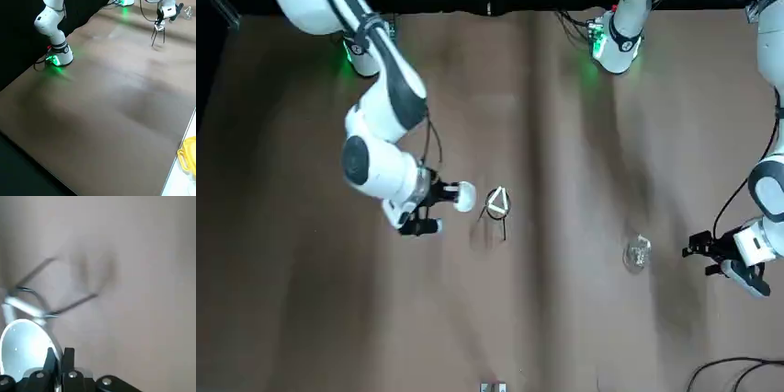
The 3D distance between the tripod at pixel 26,306 and point 139,238 comes to 223 mm.
The 3D distance between point 89,258 and point 4,349 comes to 231 mm.
The crucible at pixel 26,350 has a depth from the camera of 169 mm.
